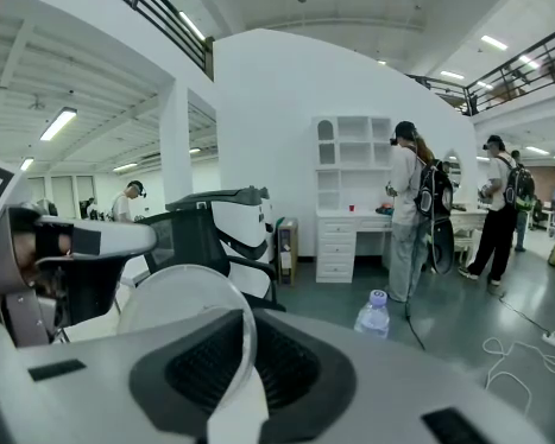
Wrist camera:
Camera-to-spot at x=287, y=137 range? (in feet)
7.2 feet
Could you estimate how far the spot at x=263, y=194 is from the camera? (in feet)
6.4 feet
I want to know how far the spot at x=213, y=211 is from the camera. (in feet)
3.6 feet
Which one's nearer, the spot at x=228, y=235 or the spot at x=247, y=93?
the spot at x=228, y=235
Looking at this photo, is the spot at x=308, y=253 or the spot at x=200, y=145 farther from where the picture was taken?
the spot at x=200, y=145
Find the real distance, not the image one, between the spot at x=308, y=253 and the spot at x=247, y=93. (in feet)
7.8 feet
